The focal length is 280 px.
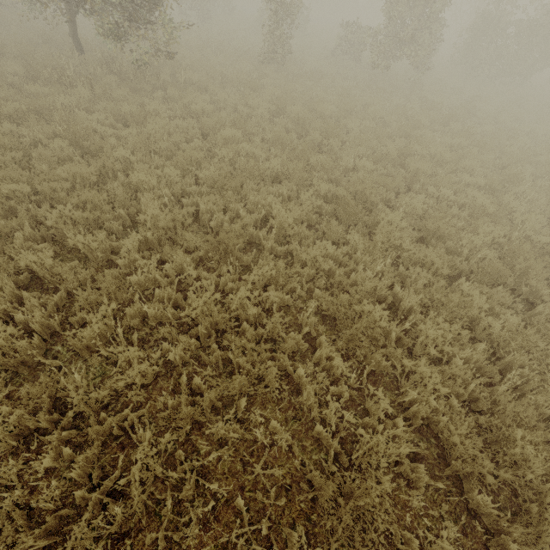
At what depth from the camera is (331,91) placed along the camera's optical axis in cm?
1214

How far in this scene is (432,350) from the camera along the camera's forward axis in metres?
3.69

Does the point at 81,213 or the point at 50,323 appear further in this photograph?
the point at 81,213

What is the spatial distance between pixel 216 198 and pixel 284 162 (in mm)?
2255

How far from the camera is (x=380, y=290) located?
14.8 ft

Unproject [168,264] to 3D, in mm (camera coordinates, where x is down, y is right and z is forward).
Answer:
(-176, -1741, 4512)

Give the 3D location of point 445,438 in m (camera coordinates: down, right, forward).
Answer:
(2.02, 2.11, 3.39)

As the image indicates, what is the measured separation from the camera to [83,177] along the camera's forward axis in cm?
558

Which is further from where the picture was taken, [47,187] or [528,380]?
[47,187]

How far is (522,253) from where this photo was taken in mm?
5402

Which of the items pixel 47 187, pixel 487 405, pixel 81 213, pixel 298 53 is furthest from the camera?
pixel 298 53

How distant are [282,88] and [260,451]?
1232 cm

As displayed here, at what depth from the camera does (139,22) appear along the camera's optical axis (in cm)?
947

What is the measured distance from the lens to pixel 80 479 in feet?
8.86

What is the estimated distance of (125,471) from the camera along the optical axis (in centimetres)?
289

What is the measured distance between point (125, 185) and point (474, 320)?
734cm

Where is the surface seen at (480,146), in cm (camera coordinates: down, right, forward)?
(-441, 706, 944)

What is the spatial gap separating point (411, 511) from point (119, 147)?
8.84 meters

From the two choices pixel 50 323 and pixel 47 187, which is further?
pixel 47 187

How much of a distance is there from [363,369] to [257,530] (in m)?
2.25

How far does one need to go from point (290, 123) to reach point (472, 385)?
8681mm

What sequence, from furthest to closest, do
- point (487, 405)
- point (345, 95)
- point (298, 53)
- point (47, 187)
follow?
point (298, 53) → point (345, 95) → point (47, 187) → point (487, 405)

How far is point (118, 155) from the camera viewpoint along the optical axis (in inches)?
249
